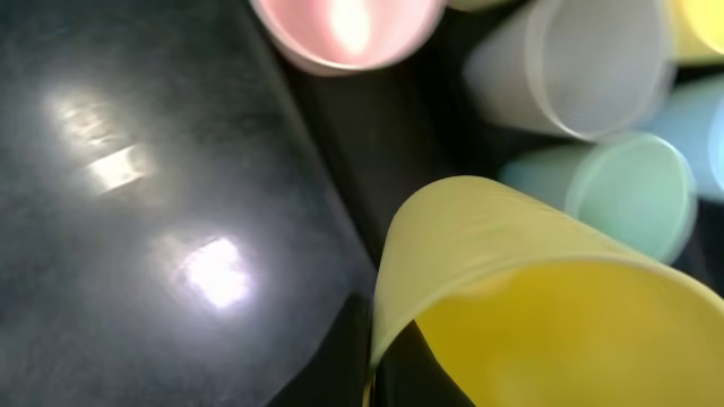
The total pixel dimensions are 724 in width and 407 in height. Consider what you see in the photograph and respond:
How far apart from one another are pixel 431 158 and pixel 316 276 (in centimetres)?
11.1

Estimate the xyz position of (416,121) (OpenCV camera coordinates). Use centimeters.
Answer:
(4.2, -5.5, 24.5)

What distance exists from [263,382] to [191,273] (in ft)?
0.29

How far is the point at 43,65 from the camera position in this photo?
190mm

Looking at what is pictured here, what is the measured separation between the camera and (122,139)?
0.667 ft

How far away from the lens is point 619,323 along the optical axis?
0.11 meters

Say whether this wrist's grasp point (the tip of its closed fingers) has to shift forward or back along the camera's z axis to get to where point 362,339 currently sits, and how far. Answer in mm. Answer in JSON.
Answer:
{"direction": "back", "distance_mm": 19}

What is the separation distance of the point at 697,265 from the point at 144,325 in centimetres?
41.5

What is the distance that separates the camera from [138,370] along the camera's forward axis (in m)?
0.22

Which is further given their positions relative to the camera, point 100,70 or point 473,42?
point 473,42

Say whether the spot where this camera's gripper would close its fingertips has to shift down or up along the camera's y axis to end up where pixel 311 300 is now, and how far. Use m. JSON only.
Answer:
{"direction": "down", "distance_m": 0.028}

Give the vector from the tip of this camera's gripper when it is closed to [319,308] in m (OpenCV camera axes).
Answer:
(-0.023, 0.034, 0.149)

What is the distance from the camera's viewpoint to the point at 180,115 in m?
0.21

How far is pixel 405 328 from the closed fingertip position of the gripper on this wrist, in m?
0.03

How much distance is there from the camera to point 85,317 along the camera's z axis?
0.690 feet

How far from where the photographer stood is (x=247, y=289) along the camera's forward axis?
0.23 meters

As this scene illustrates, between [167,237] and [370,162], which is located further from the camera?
[370,162]

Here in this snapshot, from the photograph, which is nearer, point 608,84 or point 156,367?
point 608,84

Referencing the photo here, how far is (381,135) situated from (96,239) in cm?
18.0

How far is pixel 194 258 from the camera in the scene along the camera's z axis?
0.22 m

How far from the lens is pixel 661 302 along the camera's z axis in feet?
0.33

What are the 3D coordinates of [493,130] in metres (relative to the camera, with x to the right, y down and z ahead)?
(0.095, -0.050, 0.248)

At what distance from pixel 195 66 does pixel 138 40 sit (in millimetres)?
31

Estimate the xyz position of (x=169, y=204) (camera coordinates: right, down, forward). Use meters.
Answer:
(-0.108, 0.000, 0.214)

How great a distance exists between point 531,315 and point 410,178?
133 mm
